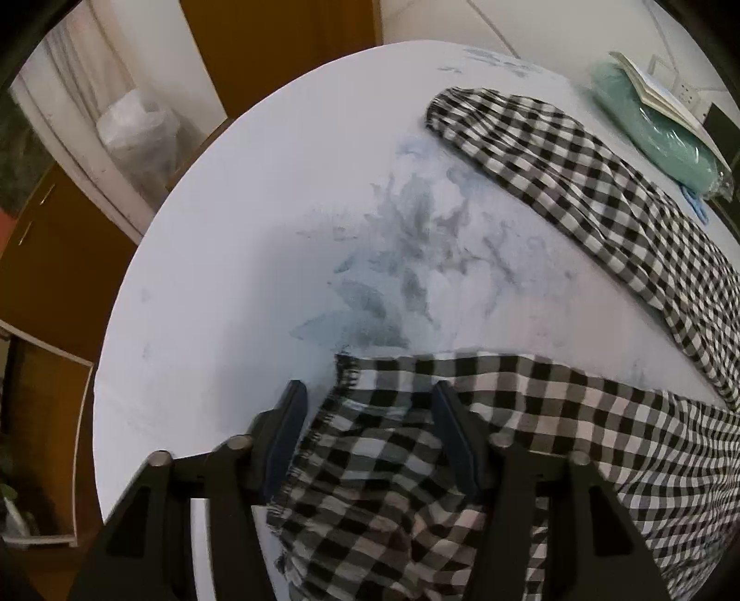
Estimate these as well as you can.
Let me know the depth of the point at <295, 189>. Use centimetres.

18.1

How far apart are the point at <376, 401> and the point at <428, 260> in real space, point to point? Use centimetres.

8.0

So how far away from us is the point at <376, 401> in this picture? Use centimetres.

12.9

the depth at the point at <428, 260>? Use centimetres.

15.4

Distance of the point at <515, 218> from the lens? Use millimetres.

160

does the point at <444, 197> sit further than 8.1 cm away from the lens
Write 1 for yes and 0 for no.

1

